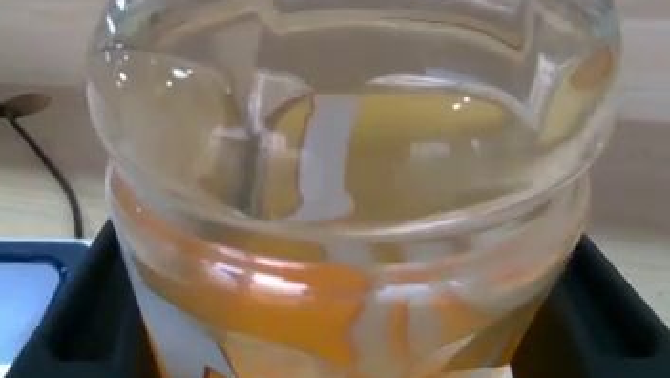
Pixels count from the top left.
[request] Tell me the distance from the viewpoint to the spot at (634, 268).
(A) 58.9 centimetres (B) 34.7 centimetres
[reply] (B)
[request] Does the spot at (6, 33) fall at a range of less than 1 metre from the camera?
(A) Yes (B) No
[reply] (A)
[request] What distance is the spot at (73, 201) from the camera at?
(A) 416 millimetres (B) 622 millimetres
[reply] (A)
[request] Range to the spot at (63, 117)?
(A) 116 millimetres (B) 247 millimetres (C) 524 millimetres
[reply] (C)
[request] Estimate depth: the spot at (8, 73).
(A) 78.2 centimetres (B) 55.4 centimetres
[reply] (B)
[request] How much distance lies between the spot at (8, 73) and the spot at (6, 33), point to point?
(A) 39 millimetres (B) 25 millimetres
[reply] (A)
